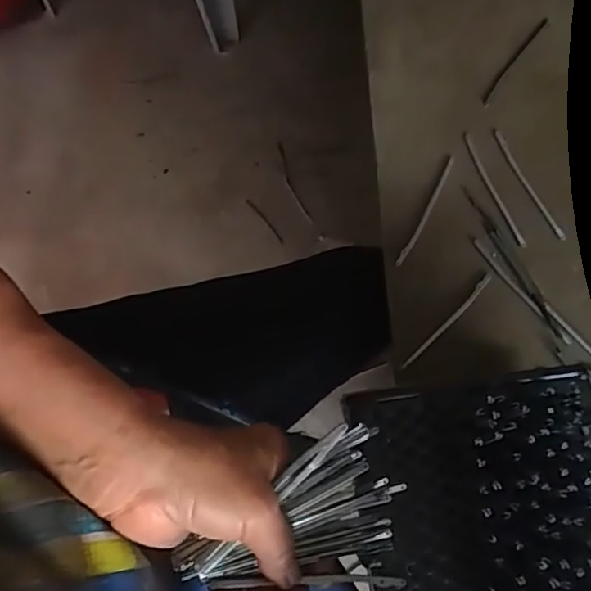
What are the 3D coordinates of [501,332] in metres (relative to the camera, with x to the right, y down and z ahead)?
(0.159, 0.029, 0.449)

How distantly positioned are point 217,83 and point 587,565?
987mm

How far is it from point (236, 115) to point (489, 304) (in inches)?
29.48

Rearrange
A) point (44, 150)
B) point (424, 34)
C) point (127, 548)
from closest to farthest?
point (127, 548) < point (424, 34) < point (44, 150)

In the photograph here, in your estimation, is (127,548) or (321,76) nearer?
(127,548)

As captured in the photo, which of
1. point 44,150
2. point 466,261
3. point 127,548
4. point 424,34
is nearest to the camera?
point 127,548

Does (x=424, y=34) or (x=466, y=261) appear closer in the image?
(x=466, y=261)

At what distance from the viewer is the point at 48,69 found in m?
1.05

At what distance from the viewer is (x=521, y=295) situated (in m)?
0.46

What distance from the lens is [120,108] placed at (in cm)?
104.5

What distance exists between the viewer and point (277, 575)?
0.30 meters

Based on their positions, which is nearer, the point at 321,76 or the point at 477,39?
the point at 477,39

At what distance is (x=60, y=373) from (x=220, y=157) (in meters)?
0.83

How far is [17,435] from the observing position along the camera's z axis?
275 millimetres

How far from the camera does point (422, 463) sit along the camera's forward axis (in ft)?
1.14

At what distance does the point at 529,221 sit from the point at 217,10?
2.600ft

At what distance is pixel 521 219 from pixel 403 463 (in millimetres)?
239

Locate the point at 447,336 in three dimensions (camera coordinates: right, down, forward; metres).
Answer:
(0.118, 0.032, 0.452)

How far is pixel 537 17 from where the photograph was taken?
0.53 meters

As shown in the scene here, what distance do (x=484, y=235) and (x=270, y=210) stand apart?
0.62 metres

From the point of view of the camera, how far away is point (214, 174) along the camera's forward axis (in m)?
1.05

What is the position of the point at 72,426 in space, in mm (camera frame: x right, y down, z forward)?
(-103, 61, 268)

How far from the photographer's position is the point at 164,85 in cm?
107.4
